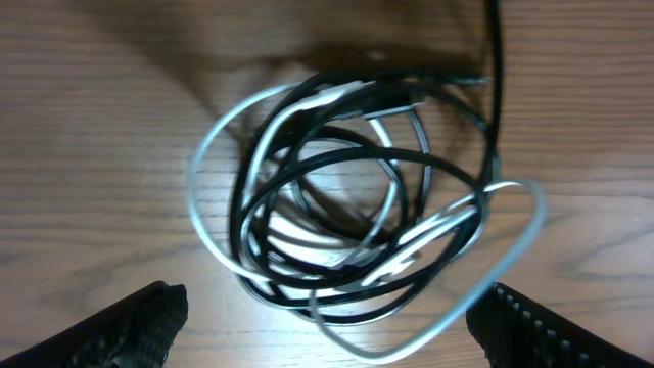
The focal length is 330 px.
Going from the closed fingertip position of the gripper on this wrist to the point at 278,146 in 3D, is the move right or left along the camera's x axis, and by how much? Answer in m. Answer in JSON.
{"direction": "left", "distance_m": 0.022}

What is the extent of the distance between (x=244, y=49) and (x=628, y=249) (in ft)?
0.889

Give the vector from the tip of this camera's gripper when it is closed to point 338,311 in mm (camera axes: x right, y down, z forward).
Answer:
(7, 46, 113)

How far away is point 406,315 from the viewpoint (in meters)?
0.221

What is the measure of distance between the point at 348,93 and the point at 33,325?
21.4 centimetres

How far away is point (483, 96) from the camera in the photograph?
157 mm

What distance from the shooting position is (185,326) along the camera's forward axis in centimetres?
19.9

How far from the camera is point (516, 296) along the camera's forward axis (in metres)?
0.083

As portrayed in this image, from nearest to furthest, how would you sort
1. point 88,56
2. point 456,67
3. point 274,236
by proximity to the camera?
point 88,56, point 456,67, point 274,236

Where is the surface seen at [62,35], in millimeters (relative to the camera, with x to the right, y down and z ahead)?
(-100, -56, 123)

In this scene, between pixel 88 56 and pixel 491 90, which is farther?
pixel 491 90

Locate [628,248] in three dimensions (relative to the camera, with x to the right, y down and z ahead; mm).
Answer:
(202, 43, 221)

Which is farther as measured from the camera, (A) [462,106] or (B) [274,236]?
(B) [274,236]

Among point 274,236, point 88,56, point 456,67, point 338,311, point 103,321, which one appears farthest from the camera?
point 338,311

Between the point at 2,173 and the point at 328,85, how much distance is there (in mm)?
147

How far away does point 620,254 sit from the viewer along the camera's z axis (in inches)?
8.78

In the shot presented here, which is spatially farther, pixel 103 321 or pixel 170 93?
pixel 170 93

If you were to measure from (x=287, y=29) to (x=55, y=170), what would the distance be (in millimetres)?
119

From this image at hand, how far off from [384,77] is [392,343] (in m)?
0.185

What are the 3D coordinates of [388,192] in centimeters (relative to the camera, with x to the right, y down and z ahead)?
(3.1, 0.4, 17.4)

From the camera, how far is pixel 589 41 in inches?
5.96

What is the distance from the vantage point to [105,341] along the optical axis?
69 millimetres

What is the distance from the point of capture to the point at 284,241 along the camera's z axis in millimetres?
180

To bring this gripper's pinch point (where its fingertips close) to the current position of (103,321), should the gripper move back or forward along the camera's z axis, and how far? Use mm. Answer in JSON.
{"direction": "back", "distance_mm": 26}

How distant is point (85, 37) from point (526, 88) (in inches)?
7.51

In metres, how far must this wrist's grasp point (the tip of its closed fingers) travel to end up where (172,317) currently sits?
0.047

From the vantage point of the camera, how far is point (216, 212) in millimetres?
166
